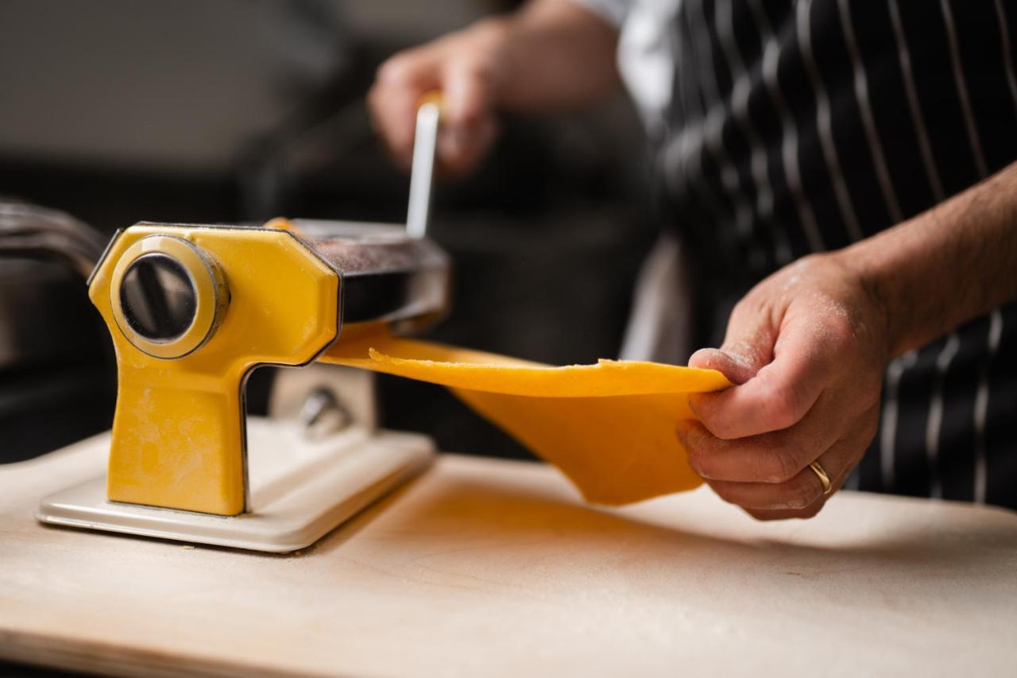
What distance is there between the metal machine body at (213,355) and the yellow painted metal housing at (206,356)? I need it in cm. 0.3cm
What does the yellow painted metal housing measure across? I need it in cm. 10.5cm
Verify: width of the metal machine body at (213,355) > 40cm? no
